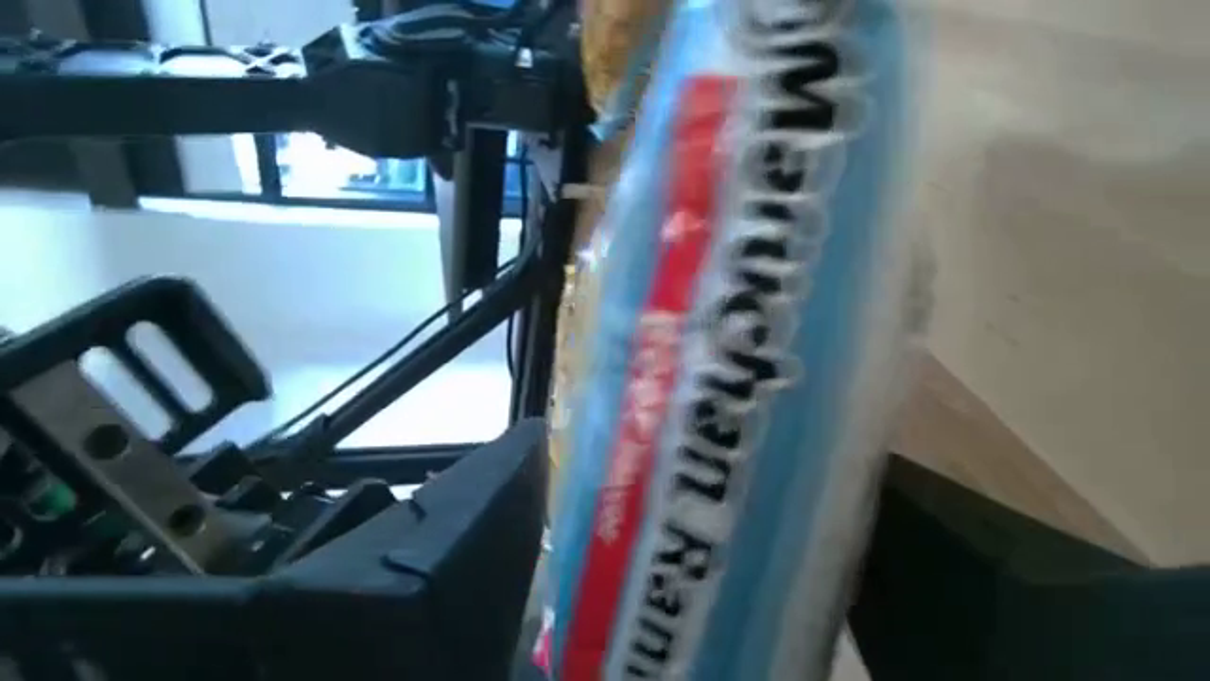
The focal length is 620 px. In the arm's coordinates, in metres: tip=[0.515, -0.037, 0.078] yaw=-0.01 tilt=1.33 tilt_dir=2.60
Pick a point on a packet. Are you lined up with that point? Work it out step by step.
Packet: pixel (753, 296)
Spot straight below the gripper: (1015, 443)
Gap right in the picture ≈ 0.048 m (measured in the arm's xy plane; from this camera angle, the point appears left of the landing spot)
Gap up in the picture ≈ 0.015 m
Picture right, in the arm's axes = (cos(yaw), sin(yaw)) = (cos(-0.01), sin(-0.01)) = (1.000, -0.010)
Picture up, in the arm's axes = (-sin(yaw), cos(yaw)) = (0.010, 1.000)
Move = gap right × picture right + gap up × picture up = 0.048 × (1.000, -0.010) + 0.015 × (0.010, 1.000) = (0.048, 0.015) m
Goal = tip + move = (0.515, -0.037) + (0.048, 0.015) = (0.563, -0.022) m
Length of the move = √(0.048² + 0.015²) = 0.050 m
Lined up (within 0.02 m)? 0.050 ≥ 0.02, so no
